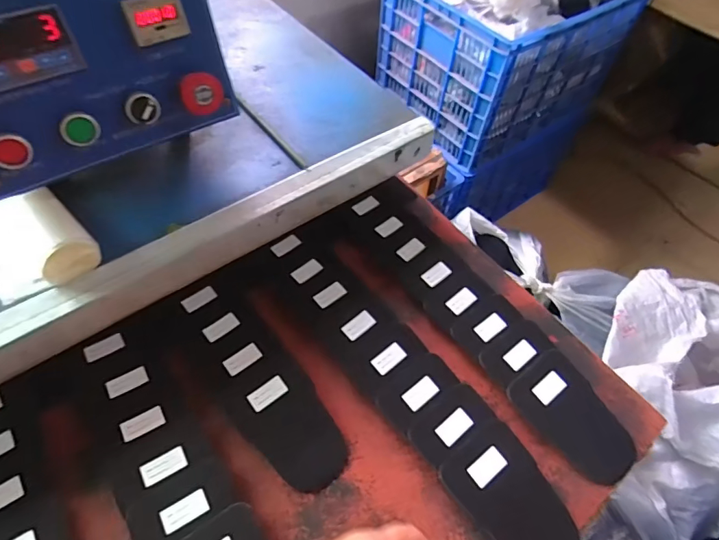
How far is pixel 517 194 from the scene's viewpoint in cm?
165.3

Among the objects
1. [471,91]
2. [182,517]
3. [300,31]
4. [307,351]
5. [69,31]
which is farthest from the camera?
[471,91]

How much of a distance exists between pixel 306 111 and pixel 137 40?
0.865 feet

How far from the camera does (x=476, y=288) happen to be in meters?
0.591

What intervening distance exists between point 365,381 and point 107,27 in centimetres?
42.0

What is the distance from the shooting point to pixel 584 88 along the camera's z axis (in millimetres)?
1359

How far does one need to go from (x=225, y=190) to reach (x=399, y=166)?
0.752 feet

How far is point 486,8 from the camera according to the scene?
103.8 centimetres

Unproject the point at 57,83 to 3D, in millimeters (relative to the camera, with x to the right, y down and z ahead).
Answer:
(-248, -153, 372)

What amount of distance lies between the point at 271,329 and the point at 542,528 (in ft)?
1.144

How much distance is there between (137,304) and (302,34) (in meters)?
0.516

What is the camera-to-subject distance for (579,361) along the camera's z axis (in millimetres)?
551

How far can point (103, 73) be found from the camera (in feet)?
1.267

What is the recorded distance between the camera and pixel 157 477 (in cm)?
45.9

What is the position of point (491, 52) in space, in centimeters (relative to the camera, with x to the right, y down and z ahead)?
(30.4, -50.3, 101.7)

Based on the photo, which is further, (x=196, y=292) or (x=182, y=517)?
(x=196, y=292)

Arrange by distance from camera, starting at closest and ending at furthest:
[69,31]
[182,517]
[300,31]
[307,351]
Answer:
1. [69,31]
2. [182,517]
3. [307,351]
4. [300,31]

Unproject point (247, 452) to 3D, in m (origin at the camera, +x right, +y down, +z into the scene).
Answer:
(-0.115, 0.188, 0.480)

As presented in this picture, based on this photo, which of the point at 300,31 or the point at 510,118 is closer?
the point at 300,31

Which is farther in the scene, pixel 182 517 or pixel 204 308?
pixel 204 308

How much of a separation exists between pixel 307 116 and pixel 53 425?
0.461m

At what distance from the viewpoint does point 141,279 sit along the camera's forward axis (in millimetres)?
463

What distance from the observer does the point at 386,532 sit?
334 mm
